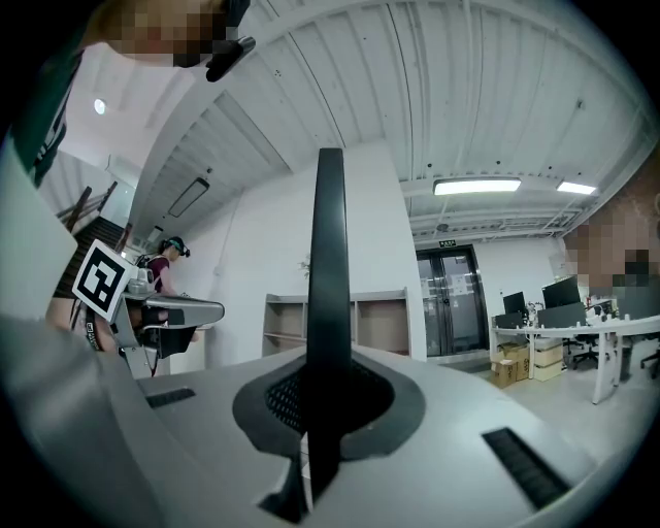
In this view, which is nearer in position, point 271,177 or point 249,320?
point 249,320

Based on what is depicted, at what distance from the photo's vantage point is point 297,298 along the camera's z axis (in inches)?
63.29

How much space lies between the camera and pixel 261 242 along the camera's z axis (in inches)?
89.30

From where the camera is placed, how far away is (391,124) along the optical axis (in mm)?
1854

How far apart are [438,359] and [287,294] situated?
472.6 cm

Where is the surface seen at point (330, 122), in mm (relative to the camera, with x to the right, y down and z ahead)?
(-41, -2172, 1901)

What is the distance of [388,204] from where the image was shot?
1.687 meters

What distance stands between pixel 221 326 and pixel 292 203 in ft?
7.349

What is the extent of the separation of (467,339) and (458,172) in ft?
15.361

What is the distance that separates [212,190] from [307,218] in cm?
277.9

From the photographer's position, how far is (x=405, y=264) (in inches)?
55.48

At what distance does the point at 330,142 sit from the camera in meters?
2.227

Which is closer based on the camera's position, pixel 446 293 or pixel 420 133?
pixel 420 133

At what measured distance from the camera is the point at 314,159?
8.211ft

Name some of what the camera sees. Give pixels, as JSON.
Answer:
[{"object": "dark bar", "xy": [328, 289]}]

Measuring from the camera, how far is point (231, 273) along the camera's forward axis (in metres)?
2.324

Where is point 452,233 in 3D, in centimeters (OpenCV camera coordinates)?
(379.6, -97.8, 423.6)
